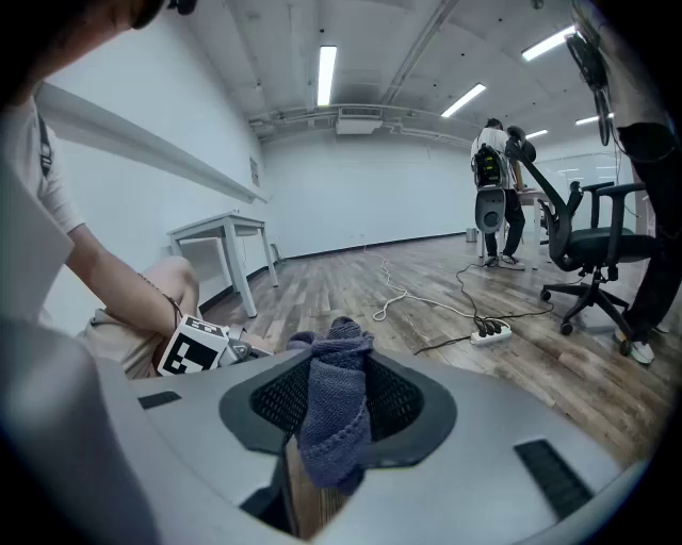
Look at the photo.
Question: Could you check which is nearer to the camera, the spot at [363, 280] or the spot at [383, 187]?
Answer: spot at [363, 280]

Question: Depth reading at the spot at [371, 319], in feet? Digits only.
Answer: 3.0

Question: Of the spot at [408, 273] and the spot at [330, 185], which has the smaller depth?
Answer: spot at [408, 273]

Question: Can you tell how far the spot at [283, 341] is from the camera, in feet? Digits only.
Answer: 2.7

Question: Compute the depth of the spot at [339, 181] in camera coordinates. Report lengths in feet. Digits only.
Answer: 10.9

